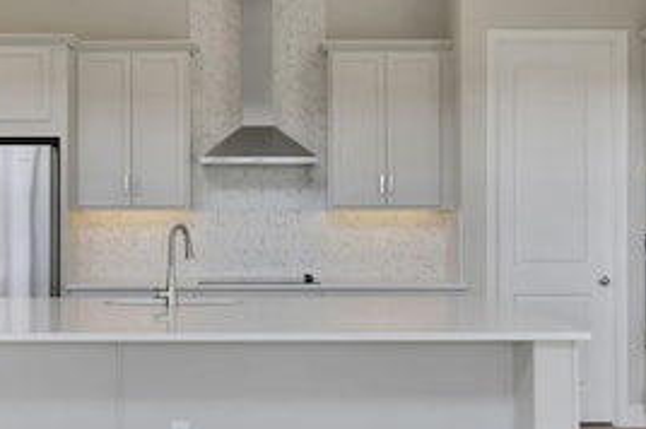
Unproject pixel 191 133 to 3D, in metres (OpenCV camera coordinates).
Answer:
(-0.87, -0.53, 6.01)

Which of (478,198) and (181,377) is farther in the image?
(478,198)

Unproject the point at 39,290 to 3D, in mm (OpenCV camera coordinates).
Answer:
(-1700, 455, 5354)

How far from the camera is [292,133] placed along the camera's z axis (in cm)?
612

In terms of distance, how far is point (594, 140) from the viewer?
576 cm

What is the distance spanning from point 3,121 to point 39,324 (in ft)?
8.64

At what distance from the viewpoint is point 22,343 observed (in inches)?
127

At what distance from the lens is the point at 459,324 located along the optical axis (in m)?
3.34

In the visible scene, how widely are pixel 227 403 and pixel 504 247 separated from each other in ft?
8.94

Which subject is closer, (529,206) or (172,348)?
(172,348)

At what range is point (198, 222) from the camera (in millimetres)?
6099

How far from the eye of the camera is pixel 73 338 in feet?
9.83

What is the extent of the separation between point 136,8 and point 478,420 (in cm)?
378

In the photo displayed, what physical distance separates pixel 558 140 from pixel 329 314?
8.80 ft

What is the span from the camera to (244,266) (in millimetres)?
6095

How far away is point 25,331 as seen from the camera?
3059 millimetres

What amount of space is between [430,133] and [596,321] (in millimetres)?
1535

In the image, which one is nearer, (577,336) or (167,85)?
(577,336)

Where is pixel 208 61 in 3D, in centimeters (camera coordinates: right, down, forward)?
(-77, -102, 609)

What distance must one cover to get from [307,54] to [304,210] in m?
1.04

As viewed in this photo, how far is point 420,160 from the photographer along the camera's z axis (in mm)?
5899
